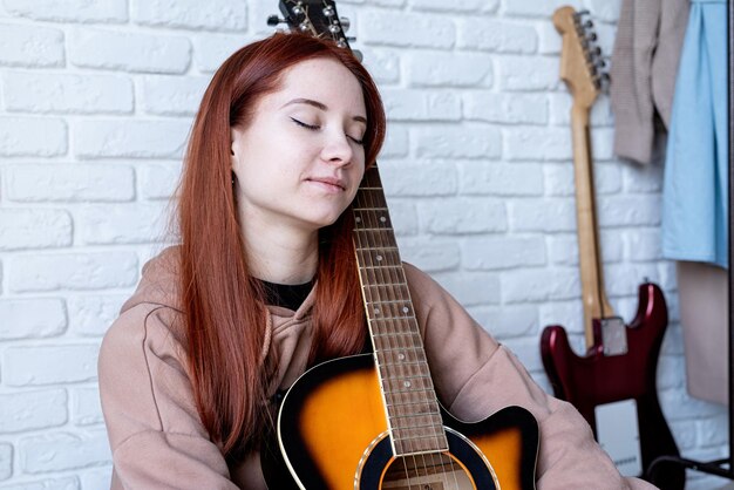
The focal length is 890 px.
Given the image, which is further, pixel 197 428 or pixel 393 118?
pixel 393 118

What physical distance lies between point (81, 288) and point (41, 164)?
24 centimetres

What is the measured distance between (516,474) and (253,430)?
1.21 feet

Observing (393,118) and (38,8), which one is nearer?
(38,8)

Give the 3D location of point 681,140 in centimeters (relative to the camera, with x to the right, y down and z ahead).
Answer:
(73, -24, 206)

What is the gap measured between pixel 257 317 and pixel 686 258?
118 centimetres

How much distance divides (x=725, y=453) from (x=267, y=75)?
1.74m

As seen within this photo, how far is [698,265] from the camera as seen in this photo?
7.11 ft

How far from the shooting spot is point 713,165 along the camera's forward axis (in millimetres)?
2037

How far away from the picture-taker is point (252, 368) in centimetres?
123

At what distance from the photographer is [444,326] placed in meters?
1.46

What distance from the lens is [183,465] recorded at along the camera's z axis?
108 centimetres

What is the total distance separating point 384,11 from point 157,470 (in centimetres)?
117

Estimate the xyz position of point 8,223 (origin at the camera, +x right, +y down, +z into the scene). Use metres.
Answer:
(-0.64, -0.04, 1.58)

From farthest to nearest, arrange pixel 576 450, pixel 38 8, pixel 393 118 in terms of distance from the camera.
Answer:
pixel 393 118 → pixel 38 8 → pixel 576 450

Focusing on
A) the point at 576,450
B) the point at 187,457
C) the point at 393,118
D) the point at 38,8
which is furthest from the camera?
the point at 393,118

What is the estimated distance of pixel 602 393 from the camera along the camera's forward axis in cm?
208

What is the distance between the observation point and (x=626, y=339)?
2.14m

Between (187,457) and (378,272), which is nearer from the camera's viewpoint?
(187,457)

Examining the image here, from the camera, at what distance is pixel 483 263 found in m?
2.05

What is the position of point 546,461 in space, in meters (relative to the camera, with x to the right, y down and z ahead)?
(0.26, 0.32, 1.31)

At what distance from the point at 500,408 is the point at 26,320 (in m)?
0.85

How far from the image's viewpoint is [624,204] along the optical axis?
2.24 metres
